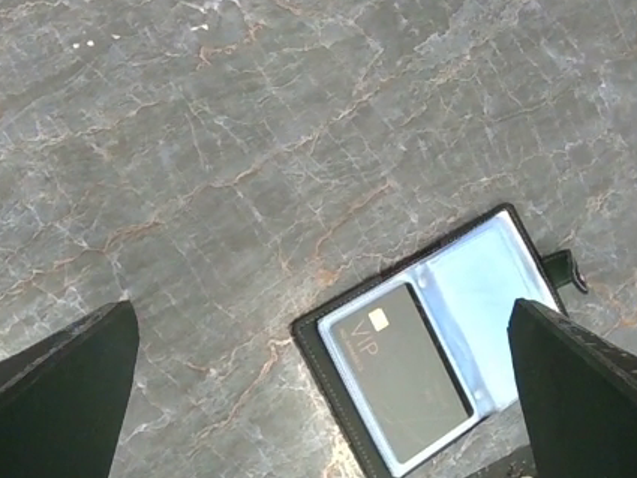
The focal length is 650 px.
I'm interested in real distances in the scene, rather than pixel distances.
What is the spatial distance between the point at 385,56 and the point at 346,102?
40 mm

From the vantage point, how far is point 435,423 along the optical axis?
1.173 feet

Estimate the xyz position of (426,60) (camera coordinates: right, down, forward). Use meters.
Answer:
(0.066, -0.109, 0.394)

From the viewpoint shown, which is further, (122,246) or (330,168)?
(330,168)

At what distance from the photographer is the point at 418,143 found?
385mm

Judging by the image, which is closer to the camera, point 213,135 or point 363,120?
point 213,135

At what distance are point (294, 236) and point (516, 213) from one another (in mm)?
141

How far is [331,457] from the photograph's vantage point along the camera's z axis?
348mm

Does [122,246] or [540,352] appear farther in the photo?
[122,246]

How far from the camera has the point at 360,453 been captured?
348mm

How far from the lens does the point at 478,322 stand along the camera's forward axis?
1.227ft

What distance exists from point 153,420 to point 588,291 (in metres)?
0.27

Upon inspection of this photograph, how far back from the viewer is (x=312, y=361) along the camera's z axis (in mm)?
346

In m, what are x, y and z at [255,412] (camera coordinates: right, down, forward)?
(-0.033, 0.090, 0.339)

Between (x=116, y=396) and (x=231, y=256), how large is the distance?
21.1 cm

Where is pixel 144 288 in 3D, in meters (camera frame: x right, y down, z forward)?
(-0.088, 0.025, 0.330)

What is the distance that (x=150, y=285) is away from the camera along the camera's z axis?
33.1 cm

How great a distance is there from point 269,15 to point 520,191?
0.608ft

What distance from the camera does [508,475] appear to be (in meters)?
0.38

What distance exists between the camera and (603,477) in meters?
0.10

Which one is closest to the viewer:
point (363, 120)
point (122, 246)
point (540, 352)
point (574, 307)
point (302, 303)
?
point (540, 352)

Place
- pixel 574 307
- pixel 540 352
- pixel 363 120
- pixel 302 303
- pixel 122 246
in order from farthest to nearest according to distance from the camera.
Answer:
pixel 574 307 → pixel 363 120 → pixel 302 303 → pixel 122 246 → pixel 540 352
